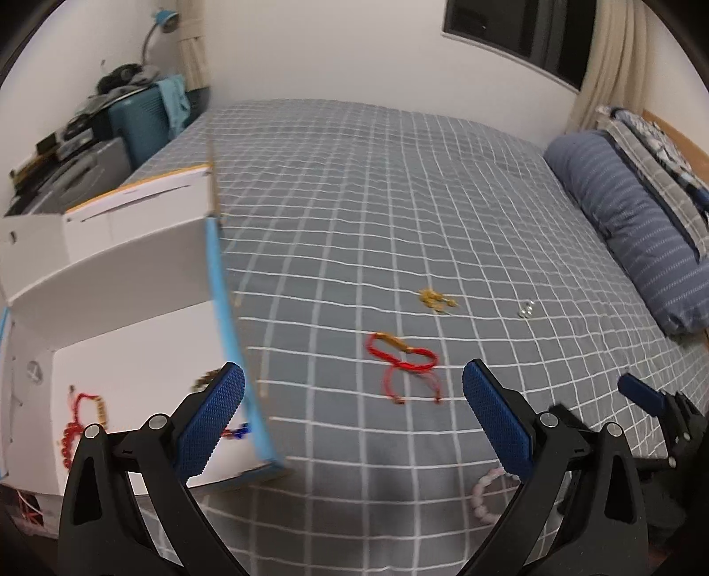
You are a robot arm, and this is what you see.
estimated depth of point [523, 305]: 350 mm
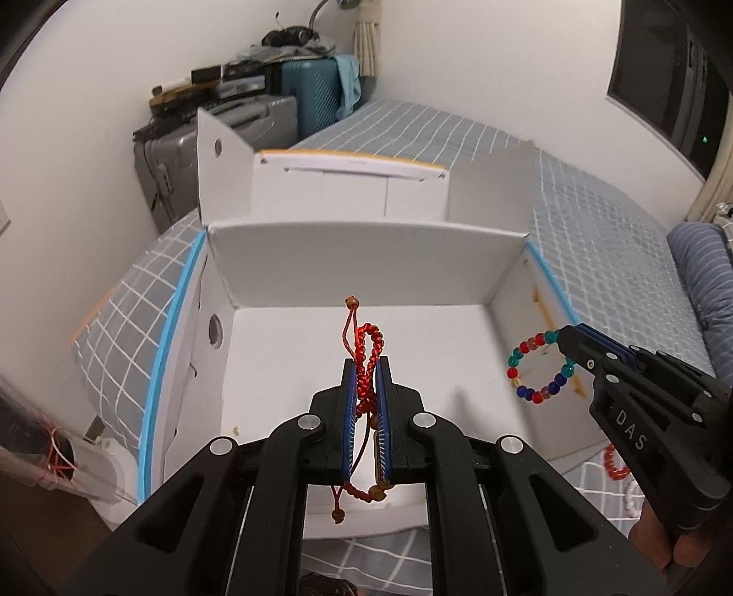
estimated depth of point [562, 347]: 142 mm
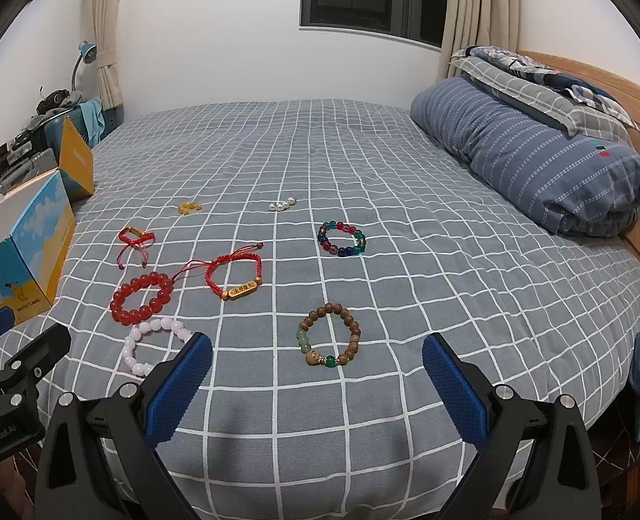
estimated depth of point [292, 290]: 249 mm
